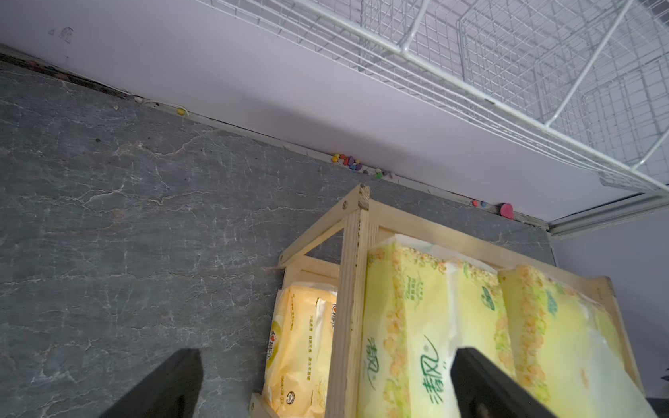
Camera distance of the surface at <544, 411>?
65 millimetres
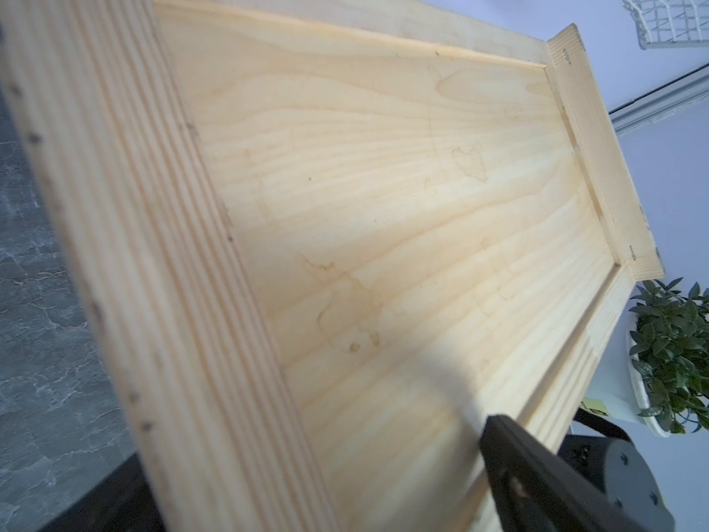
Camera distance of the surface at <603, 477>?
154 millimetres
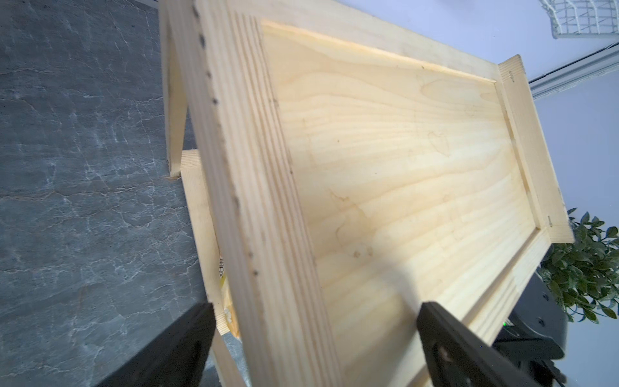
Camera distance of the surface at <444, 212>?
122 millimetres
